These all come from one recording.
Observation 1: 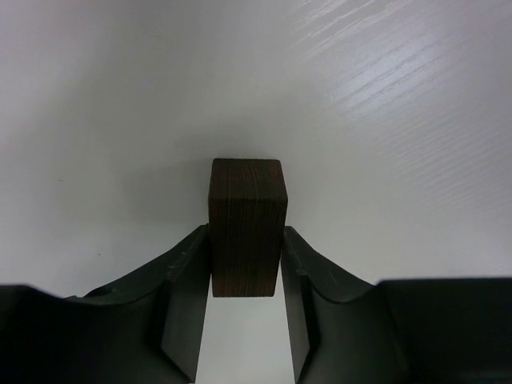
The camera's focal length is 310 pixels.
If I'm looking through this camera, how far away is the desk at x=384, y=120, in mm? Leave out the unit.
130

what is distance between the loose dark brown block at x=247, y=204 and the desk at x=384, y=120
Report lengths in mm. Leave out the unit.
68

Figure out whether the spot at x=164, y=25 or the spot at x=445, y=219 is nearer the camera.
spot at x=164, y=25

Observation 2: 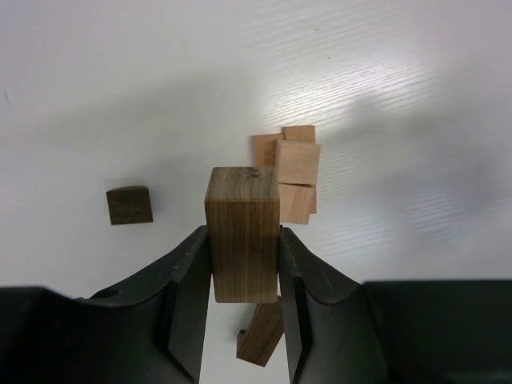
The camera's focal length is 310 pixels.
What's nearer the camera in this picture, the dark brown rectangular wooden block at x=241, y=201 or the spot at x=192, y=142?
dark brown rectangular wooden block at x=241, y=201

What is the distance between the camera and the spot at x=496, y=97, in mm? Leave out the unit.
263

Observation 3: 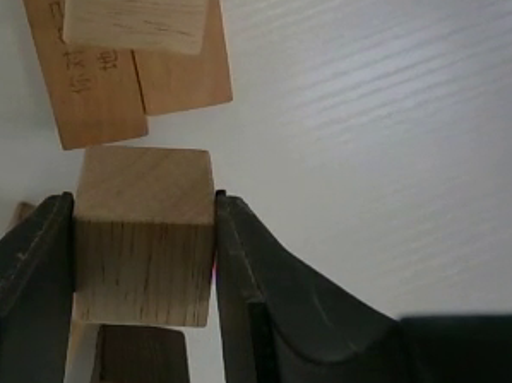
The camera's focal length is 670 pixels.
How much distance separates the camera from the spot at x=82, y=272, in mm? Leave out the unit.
131

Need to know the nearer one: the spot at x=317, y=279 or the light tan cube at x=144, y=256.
spot at x=317, y=279

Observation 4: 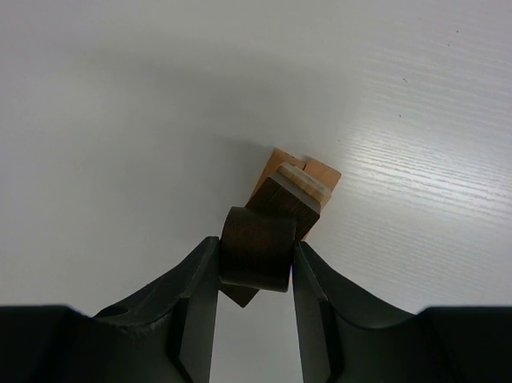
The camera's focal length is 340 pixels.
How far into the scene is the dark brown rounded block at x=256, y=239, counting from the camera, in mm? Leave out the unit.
140

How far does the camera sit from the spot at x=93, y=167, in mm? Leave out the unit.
283

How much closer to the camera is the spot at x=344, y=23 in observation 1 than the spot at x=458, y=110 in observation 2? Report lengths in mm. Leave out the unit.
158

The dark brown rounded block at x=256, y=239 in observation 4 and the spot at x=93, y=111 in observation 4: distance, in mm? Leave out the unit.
206

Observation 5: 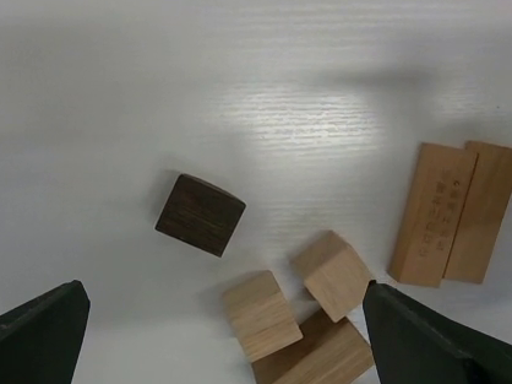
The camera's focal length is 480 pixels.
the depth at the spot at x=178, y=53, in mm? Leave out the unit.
231

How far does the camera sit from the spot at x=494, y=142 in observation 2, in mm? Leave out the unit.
273

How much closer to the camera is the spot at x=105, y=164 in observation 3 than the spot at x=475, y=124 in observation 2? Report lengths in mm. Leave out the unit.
129

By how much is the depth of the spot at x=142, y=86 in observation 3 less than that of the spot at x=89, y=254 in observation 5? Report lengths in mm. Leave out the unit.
66

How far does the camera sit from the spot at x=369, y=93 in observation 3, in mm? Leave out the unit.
203

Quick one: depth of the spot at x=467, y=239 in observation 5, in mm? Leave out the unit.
256

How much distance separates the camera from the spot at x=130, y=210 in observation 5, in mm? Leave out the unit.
240

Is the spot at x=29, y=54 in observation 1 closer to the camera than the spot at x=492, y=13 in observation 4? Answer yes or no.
Yes

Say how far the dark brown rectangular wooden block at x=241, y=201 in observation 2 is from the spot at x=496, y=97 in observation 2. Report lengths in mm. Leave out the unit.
266

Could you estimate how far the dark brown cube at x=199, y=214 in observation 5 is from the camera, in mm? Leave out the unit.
229

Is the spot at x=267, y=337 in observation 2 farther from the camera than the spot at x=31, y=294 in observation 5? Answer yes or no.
Yes

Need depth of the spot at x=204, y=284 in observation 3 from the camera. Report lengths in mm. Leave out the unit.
135

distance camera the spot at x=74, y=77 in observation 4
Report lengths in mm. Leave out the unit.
275

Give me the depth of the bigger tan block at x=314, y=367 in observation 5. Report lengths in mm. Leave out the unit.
239

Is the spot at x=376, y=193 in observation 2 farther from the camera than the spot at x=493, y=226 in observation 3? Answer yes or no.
Yes

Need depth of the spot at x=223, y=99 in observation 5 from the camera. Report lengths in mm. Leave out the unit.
238

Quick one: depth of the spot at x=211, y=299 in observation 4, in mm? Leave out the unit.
118

